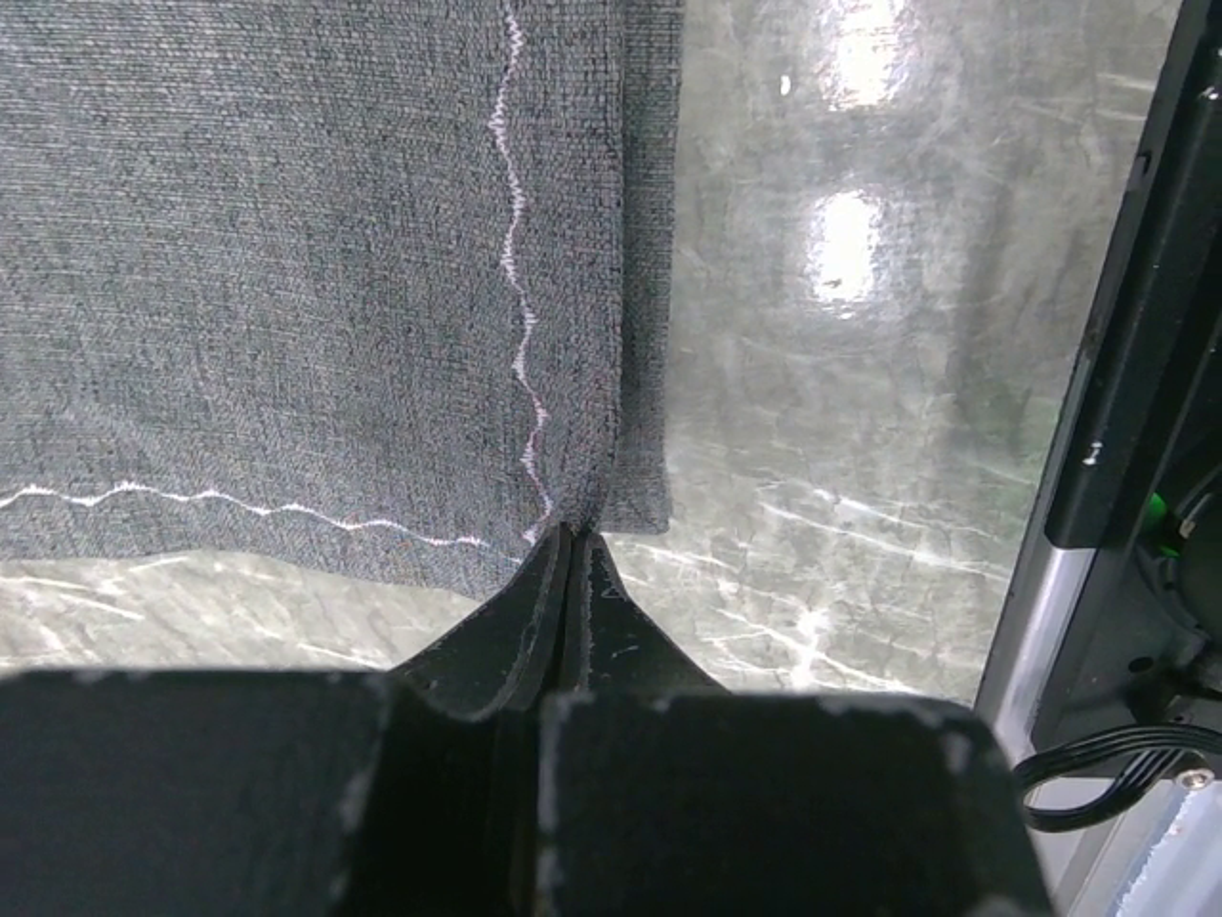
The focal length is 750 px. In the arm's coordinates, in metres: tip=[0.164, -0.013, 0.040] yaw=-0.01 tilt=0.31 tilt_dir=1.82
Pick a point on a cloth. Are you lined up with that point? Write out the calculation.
Cloth: pixel (337, 253)
Going straight down, the gripper lands at: (595, 468)
Error right in the picture ≈ -0.053 m
Error up in the picture ≈ 0.048 m
Picture right, in the arm's axes = (cos(yaw), sin(yaw)) = (cos(-0.01), sin(-0.01)) = (1.000, -0.010)
Picture up, in the arm's axes = (-sin(yaw), cos(yaw)) = (0.010, 1.000)
Move = error right × picture right + error up × picture up = -0.053 × (1.000, -0.010) + 0.048 × (0.010, 1.000) = (-0.053, 0.049) m
New position = tip + move = (0.164, -0.013) + (-0.053, 0.049) = (0.111, 0.036) m
Length of the move = √((-0.053)² + 0.049²) = 0.072 m
Lined up (within 0.02 m)? 0.072 ≥ 0.02, so no
